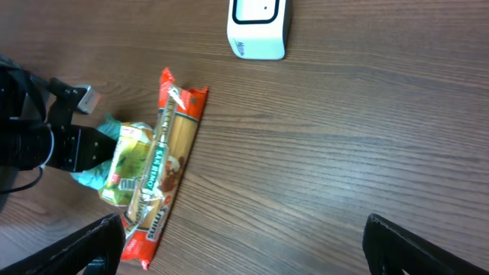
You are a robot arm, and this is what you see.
Along the approach direction, how far is the barcode label at (x=127, y=182) past the fingertips? Use inches. A rough figure will do.
10 inches.
What's the horizontal offset of the packet at (x=182, y=102) from the tool tip in this view? Use inches. A rough figure will do.
Left: 4 inches.
Estimate the left/right move needed to align the gripper with the barcode label at (x=127, y=182). Use inches. A rough figure will do.
Left: 7 inches.
how far away is the packet at (x=182, y=102) from the camera in this shot
Use inches. A rough figure will do.
16 inches.
